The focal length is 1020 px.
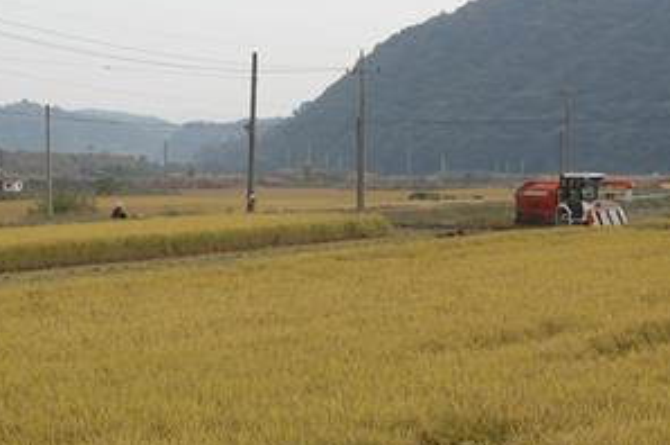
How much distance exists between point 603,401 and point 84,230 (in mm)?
23916

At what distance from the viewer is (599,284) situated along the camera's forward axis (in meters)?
16.6

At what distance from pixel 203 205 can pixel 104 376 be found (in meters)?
49.6

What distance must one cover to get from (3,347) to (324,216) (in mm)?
28358

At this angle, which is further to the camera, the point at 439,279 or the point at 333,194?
the point at 333,194

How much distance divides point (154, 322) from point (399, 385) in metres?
5.29

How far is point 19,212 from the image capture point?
163ft

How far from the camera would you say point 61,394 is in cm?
772

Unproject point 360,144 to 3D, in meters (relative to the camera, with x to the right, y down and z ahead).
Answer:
(1.12, -3.53, 47.21)

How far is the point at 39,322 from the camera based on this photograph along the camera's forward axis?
1275 cm

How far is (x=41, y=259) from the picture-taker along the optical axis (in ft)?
82.7

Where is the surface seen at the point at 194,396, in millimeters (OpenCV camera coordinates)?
(-1066, 1327, 7675)

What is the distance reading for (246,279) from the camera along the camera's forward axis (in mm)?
19074

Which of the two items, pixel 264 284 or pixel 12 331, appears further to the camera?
pixel 264 284

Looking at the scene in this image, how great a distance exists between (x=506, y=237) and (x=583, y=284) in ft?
47.7

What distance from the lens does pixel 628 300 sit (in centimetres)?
1449

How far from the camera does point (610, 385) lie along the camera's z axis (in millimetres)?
8159

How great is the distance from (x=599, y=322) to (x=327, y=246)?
21492 millimetres

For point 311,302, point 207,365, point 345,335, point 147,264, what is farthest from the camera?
point 147,264

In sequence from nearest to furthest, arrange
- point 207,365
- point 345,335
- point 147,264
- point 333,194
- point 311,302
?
point 207,365 → point 345,335 → point 311,302 → point 147,264 → point 333,194

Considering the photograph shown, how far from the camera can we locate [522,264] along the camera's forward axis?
21102 mm

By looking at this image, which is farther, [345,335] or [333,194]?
[333,194]

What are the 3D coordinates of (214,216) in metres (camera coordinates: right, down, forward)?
(-4.41, -0.20, 37.22)
